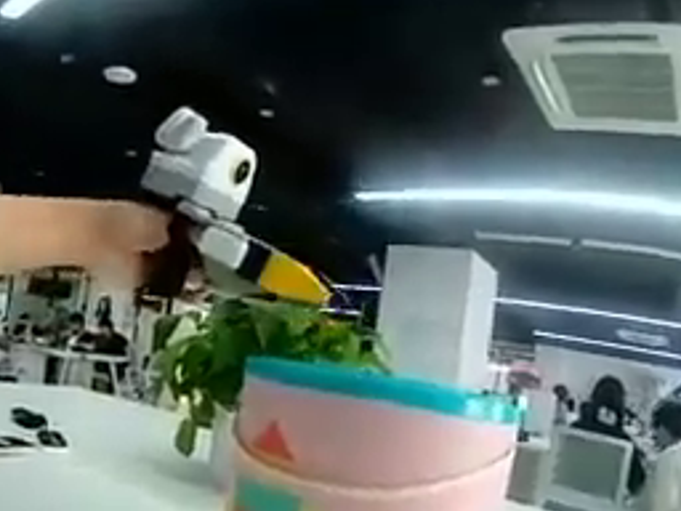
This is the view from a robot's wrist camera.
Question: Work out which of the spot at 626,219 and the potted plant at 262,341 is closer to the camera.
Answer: potted plant at 262,341

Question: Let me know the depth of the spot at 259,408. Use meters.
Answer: 0.332

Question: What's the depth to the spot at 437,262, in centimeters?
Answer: 547.4

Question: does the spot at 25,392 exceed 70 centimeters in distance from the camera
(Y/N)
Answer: Y.

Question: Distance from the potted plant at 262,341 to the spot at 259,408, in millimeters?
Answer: 389

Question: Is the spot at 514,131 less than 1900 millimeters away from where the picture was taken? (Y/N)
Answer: N.

